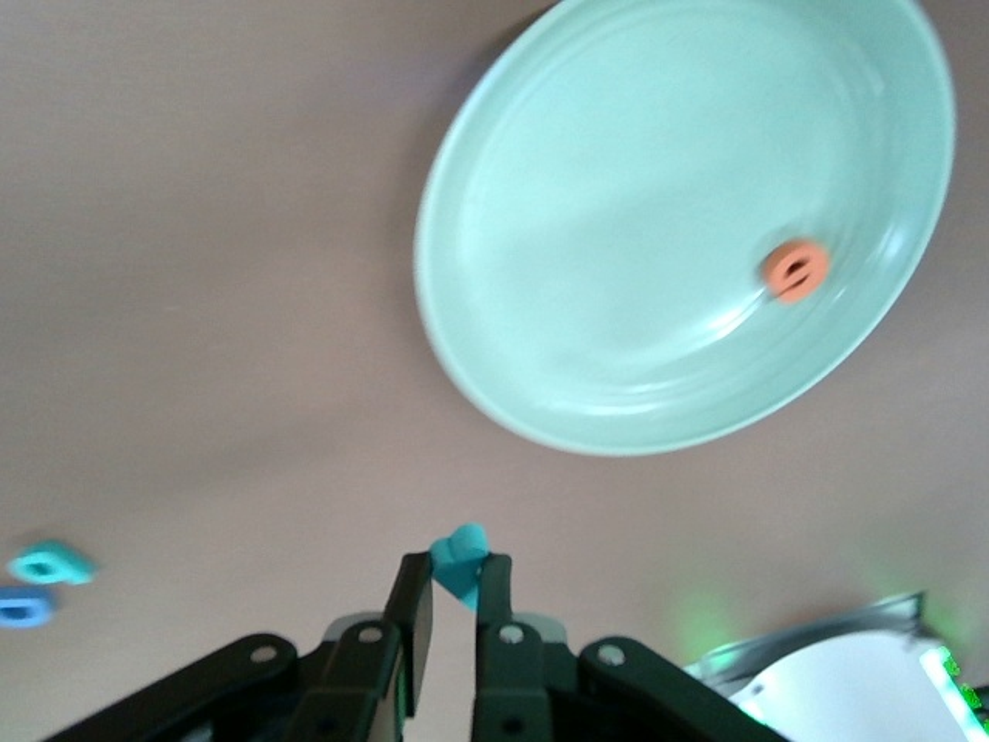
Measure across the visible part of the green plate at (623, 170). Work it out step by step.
Actual size ≈ 19.5 cm
Edge pixels: (418, 227), (934, 227)
Apparent size = 934 − 418 = 516 px
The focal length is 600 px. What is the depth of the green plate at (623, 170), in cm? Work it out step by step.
Depth = focal length × actual size / apparent size = 600 × 19.5 / 516 = 22.7 cm
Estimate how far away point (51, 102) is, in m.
0.19
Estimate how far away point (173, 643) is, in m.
0.38
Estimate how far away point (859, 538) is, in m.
0.40
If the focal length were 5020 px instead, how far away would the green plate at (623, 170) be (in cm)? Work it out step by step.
Depth = focal length × actual size / apparent size = 5020 × 19.5 / 516 = 189.7 cm
